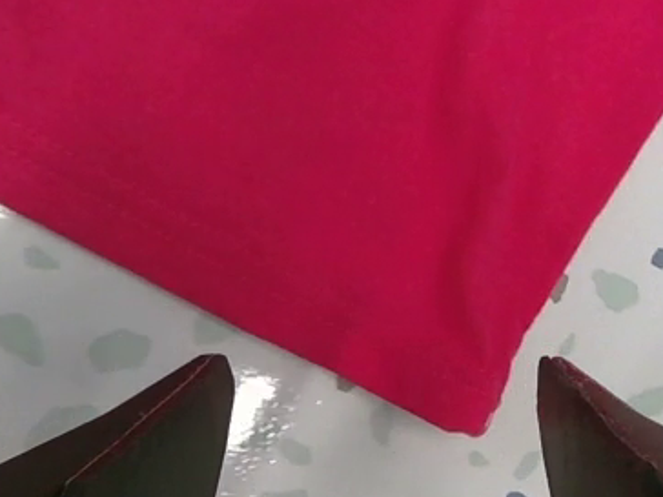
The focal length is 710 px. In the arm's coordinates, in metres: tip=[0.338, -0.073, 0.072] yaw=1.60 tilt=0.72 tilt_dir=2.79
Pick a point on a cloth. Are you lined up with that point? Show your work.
Cloth: pixel (330, 70)
Going straight down, the gripper lands at: (326, 302)
Offset right in the picture ≈ 0.003 m
Offset up in the picture ≈ 0.065 m
Picture right, in the arm's axes = (cos(yaw), sin(yaw)) = (cos(1.60), sin(1.60)) = (-0.029, 1.000)
Picture up, in the arm's axes = (-sin(yaw), cos(yaw)) = (-1.000, -0.029)
Move = offset right * picture right + offset up * picture up = 0.003 * (-0.029, 1.000) + 0.065 * (-1.000, -0.029) = (-0.065, 0.001) m
New position = tip + move = (0.338, -0.073) + (-0.065, 0.001) = (0.273, -0.072) m
Distance to move = sqrt((-0.065)^2 + 0.001^2) = 0.065 m
Lined up (within 0.02 m)? 0.065 >= 0.02, so no
